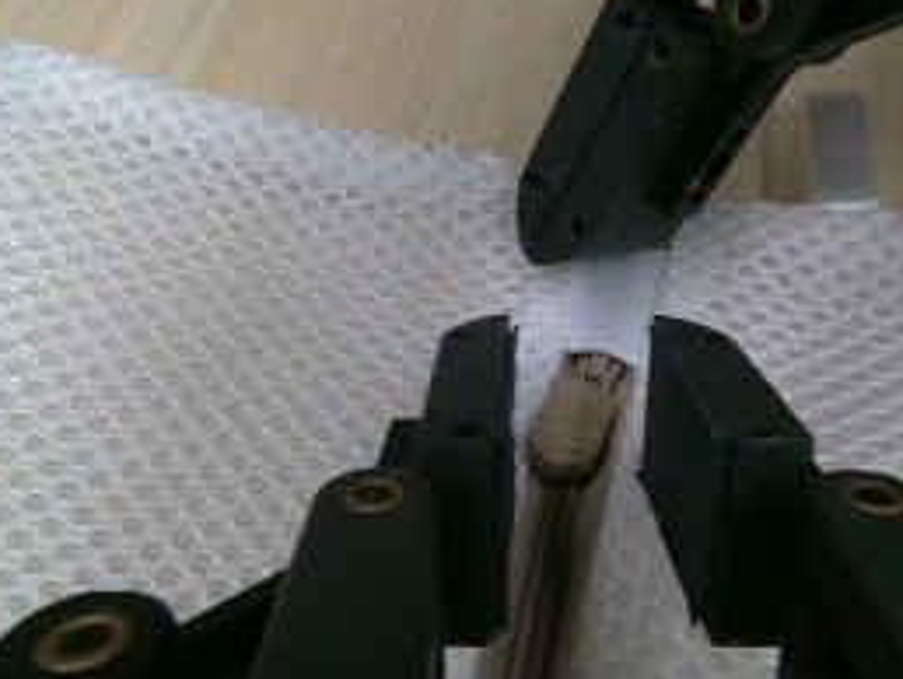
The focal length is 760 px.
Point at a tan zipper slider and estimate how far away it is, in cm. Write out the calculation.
Position in the image: (572, 428)
Edges: (547, 402), (609, 433)
Apparent span = √((609 − 547)² + (433 − 402)²) = 69 px
Actual span ≈ 1.1 cm
Depth = focal length × actual span / apparent span = 760 × 1.1 / 69 = 12.1 cm
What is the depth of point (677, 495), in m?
0.081
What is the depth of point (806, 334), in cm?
12.8
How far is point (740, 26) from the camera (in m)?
0.085
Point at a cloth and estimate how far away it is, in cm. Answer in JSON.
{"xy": [134, 278], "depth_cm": 12.6}
